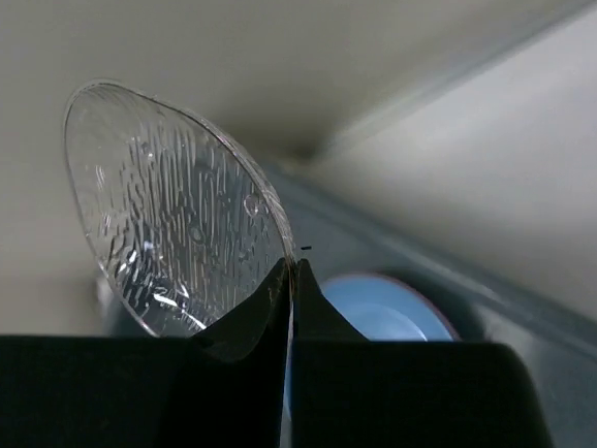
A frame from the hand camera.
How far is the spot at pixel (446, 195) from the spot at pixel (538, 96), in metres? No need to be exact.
0.12
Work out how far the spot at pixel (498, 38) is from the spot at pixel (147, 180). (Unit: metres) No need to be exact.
0.36
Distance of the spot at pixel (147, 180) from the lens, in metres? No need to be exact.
0.19
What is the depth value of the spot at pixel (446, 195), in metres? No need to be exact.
0.39
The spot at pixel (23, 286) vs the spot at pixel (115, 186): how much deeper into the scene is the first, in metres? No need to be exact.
0.57
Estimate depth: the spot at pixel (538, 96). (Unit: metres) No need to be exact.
0.35
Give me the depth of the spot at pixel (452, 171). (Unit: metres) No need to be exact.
0.39
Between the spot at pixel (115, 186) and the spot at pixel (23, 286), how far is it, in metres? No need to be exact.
0.72
